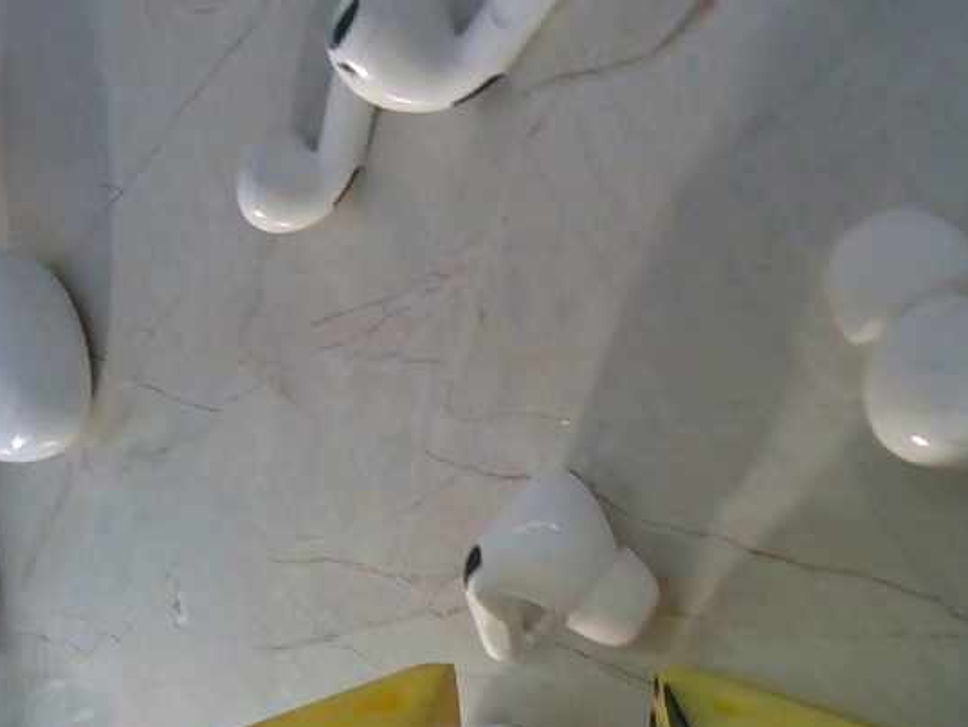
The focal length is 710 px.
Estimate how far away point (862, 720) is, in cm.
7.9
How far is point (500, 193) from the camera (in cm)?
9.3
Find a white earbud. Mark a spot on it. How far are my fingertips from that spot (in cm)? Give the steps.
Where the fingertips would meet: pixel (558, 702), depth: about 9.3 cm
White earbud: pixel (401, 55), depth: about 8.4 cm
Forward = object depth - fingertip depth = 8.4 - 9.3 = -0.9 cm
Right of the fingertips: about -1.9 cm
Down from the fingertips: about -8.0 cm
Straight-line distance = sqrt(forward^2 + right^2 + down^2) = sqrt((-0.9)^2 + (-1.9)^2 + (-8.0)^2) = 8.3 cm
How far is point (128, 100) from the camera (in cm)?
13.8
